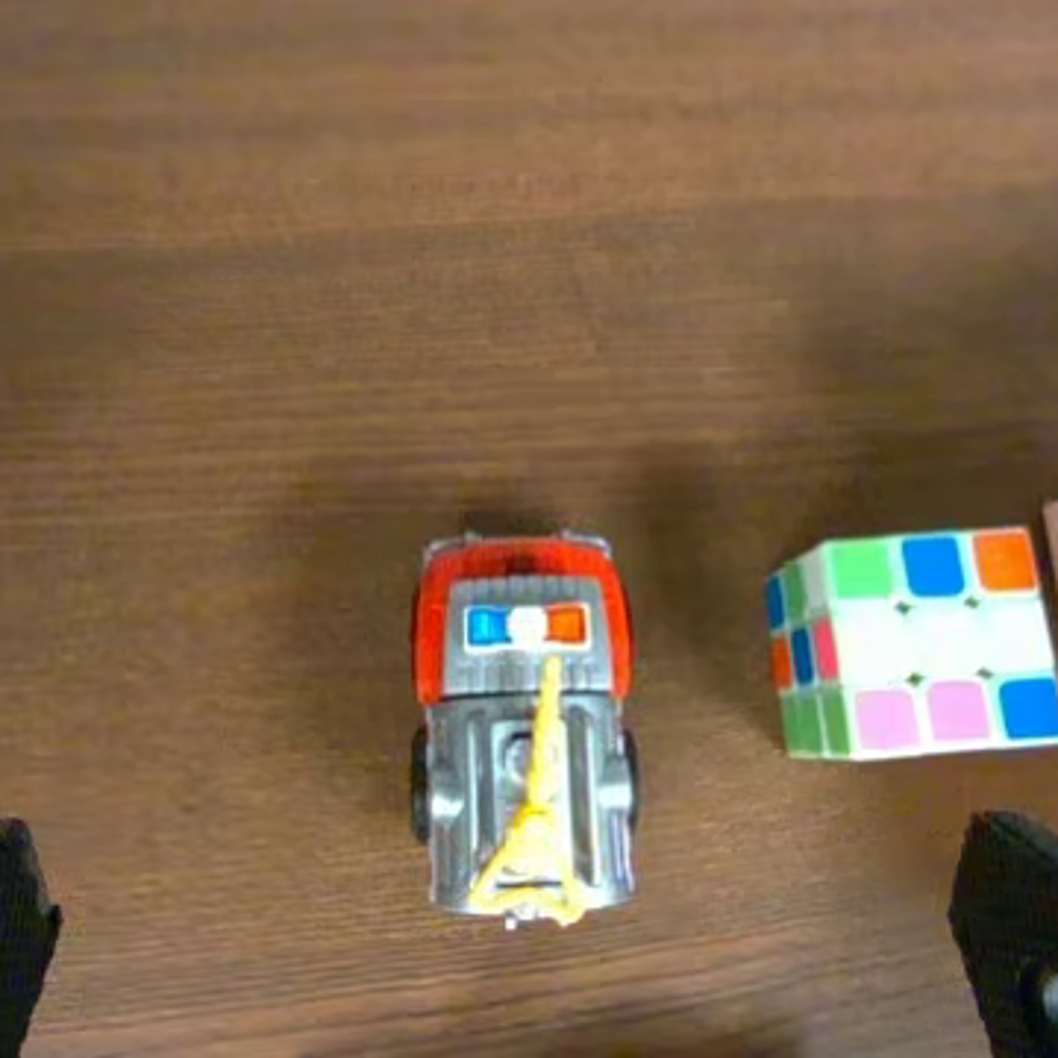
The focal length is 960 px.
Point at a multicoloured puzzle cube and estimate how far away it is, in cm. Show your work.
Position in the image: (918, 639)
Edges: (773, 658), (1051, 632)
Size in pixels = √((1051 - 773)² + (658 - 632)²) = 279 px
Actual size ≈ 7.4 cm
Distance from the camera = focal length · actual size / size in pixels = 960 · 7.4 / 279 = 25.5 cm
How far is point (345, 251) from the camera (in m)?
0.333
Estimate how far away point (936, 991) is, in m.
0.278
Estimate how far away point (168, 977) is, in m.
0.277
